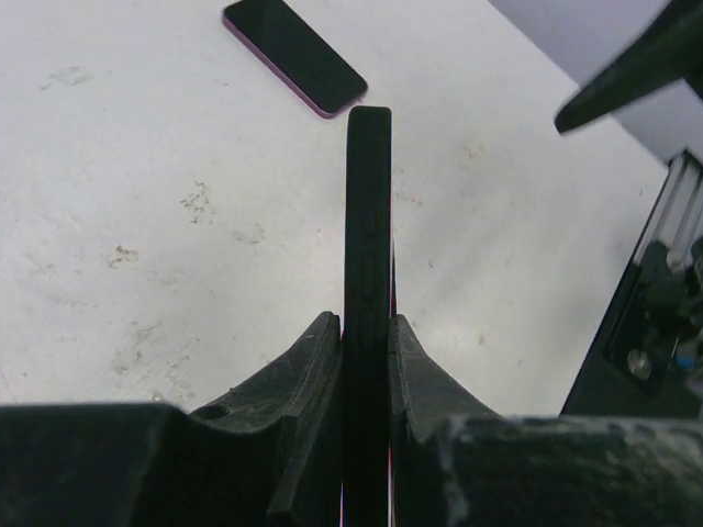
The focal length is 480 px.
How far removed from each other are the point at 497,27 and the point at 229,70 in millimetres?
382

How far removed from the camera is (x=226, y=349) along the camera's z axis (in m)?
0.344

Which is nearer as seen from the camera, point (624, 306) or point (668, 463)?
point (668, 463)

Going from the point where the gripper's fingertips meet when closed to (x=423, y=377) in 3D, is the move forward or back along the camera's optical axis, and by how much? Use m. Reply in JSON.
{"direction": "back", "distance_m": 0.058}

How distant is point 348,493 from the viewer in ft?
0.370

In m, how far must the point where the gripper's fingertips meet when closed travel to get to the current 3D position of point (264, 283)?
0.235

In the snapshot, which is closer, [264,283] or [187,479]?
[187,479]

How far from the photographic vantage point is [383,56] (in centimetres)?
52.5

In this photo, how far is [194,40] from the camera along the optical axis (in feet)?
1.462

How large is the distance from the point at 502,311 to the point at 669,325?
0.198m

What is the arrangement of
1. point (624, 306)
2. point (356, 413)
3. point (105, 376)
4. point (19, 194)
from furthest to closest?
point (624, 306) > point (19, 194) > point (105, 376) > point (356, 413)

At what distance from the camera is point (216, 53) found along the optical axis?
44.8 cm

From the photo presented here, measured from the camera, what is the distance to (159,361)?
1.070 feet

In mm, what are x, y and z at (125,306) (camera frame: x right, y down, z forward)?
(-153, 30, 333)

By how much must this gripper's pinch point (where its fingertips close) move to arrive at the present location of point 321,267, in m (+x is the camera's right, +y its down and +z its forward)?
(-0.029, -0.015, 0.246)

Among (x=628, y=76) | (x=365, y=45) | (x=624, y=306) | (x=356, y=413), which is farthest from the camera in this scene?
(x=365, y=45)

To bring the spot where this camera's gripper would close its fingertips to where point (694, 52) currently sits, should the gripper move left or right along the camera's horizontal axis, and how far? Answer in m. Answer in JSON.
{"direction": "right", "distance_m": 0.131}

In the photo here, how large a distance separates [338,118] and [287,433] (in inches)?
17.13

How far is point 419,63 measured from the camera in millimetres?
541

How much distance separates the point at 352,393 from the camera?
0.117 meters

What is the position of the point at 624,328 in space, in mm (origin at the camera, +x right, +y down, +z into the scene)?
(284, 68, 473)

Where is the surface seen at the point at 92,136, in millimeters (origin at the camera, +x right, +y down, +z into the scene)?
(-197, -97, 375)

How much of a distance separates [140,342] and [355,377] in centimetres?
25.5

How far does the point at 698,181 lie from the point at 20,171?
78.2cm

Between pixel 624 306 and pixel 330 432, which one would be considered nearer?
pixel 330 432

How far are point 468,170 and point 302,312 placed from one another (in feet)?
0.807

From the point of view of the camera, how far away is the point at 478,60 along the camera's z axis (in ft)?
1.907
